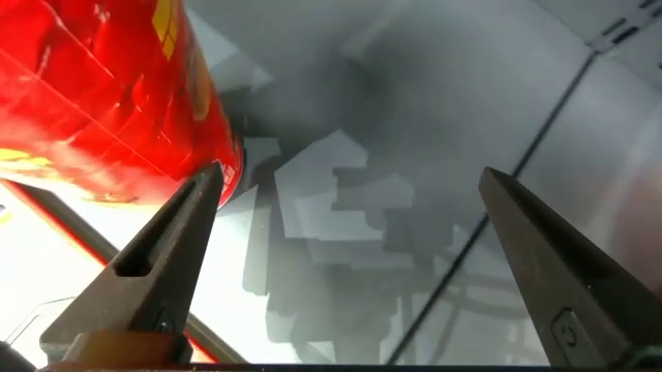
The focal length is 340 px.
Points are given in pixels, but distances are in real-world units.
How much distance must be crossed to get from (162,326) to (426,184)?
147mm

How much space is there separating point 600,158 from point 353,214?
157 mm

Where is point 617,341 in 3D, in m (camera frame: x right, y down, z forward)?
(0.055, 0.030, 0.064)

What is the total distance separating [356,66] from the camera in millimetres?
201

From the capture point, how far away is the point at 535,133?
0.662 ft

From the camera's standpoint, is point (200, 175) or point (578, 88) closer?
point (200, 175)

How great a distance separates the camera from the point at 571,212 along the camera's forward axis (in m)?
0.193

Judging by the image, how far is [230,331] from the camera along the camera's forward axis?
164mm

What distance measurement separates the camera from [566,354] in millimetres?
78

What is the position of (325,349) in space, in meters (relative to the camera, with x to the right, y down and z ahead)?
(-0.002, 0.083, 0.169)

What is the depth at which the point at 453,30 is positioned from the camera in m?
0.213

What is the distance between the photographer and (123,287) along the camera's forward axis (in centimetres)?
7.0

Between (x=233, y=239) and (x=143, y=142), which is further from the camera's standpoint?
(x=233, y=239)

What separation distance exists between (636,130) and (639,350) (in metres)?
0.212

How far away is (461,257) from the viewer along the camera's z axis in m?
0.181

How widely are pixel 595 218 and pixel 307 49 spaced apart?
0.196 metres

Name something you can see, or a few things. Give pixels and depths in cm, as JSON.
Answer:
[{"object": "can", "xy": [103, 93], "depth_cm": 6.9}]
